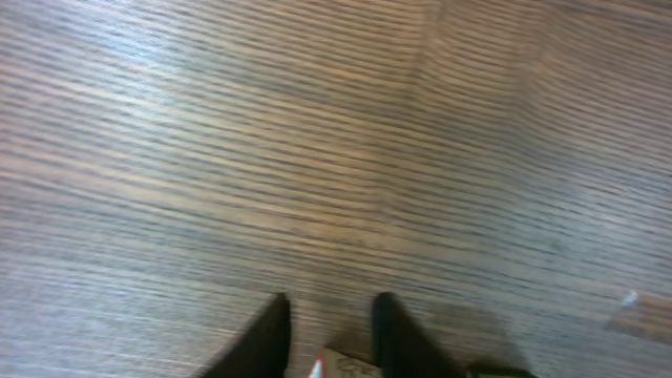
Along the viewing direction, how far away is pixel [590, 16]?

Close to 11.5 centimetres.

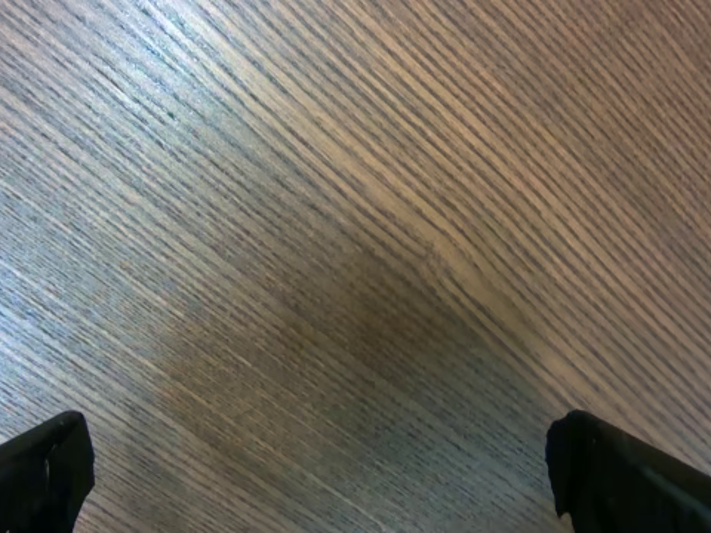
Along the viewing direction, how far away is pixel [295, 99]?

Close to 11.4 centimetres.

